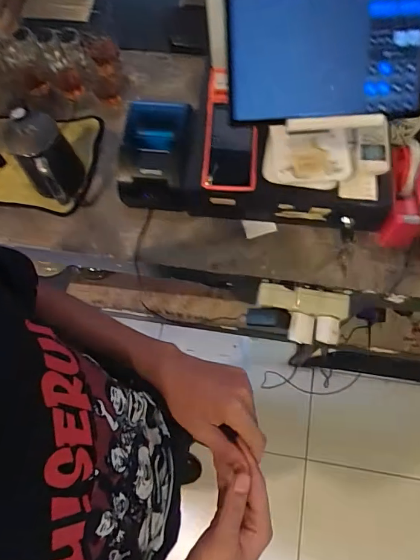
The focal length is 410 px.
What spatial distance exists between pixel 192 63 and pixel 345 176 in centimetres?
44.0

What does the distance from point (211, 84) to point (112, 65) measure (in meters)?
0.29

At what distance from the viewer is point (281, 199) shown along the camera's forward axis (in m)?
0.67

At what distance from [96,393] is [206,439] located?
148mm

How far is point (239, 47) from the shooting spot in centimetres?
54.3

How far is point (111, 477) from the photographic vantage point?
32.4 centimetres

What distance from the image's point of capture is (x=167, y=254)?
73.8 centimetres

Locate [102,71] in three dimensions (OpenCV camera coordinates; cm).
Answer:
(-21.9, -42.7, 83.6)

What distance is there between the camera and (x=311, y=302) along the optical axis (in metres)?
0.72

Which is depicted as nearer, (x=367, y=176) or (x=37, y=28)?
(x=367, y=176)

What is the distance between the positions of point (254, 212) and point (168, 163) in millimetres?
176

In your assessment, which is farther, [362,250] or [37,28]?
[37,28]

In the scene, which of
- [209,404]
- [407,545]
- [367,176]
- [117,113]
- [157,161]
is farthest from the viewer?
[407,545]

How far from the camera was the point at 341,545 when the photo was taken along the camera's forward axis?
4.763 feet

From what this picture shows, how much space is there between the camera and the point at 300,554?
4.800 ft

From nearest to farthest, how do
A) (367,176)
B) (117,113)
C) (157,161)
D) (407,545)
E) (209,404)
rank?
(209,404), (367,176), (157,161), (117,113), (407,545)

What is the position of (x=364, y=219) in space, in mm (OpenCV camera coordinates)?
(261, -102, 688)

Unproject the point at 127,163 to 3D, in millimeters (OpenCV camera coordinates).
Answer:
(-148, -209, 730)

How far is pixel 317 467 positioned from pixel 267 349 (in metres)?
0.51

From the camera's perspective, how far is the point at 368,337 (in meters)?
1.11

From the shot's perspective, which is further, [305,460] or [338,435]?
[338,435]

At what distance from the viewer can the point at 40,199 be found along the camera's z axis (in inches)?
31.69

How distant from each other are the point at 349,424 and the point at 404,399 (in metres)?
0.22
